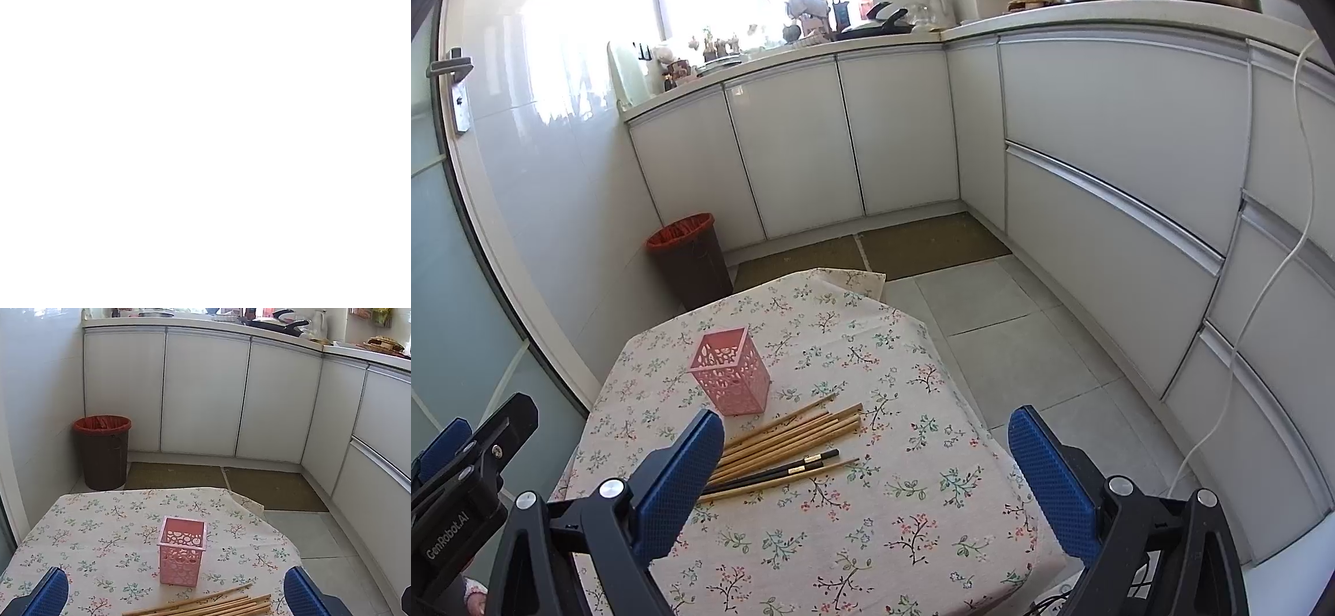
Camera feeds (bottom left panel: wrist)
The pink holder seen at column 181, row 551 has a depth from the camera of 17 inches.
